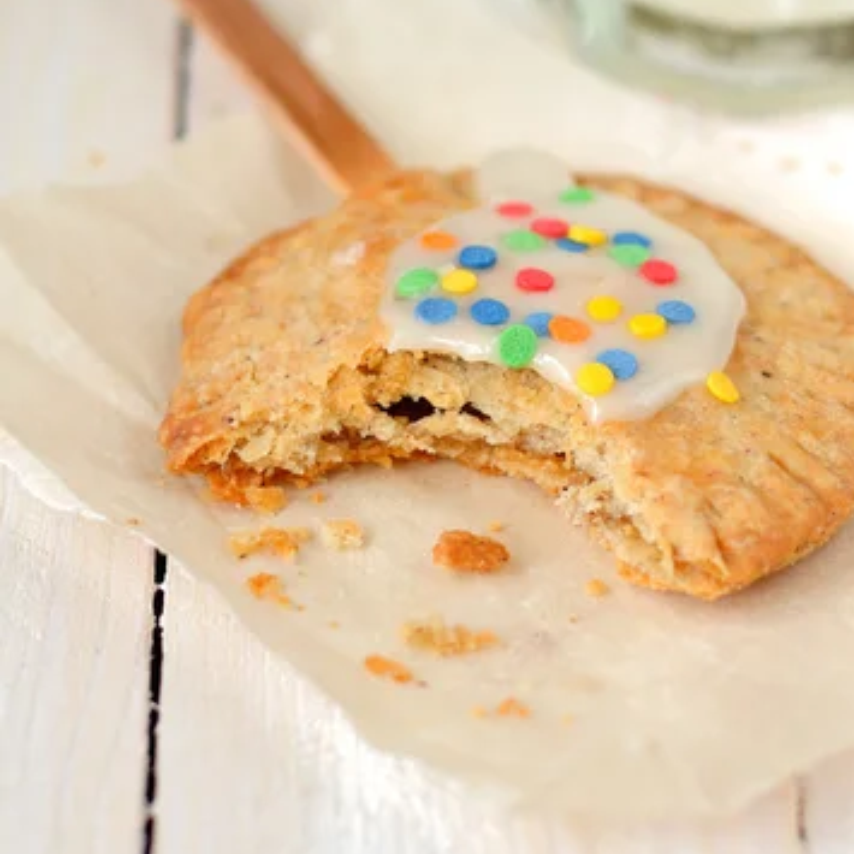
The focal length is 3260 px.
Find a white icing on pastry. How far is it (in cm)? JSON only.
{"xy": [564, 292], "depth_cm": 36.9}
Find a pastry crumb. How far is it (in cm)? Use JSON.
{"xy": [448, 638], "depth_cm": 34.2}
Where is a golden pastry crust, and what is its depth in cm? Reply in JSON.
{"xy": [523, 424], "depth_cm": 36.4}
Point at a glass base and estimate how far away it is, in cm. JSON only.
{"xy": [778, 46], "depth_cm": 42.9}
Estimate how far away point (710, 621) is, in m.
0.345
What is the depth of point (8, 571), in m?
0.356
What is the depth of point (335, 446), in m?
0.367
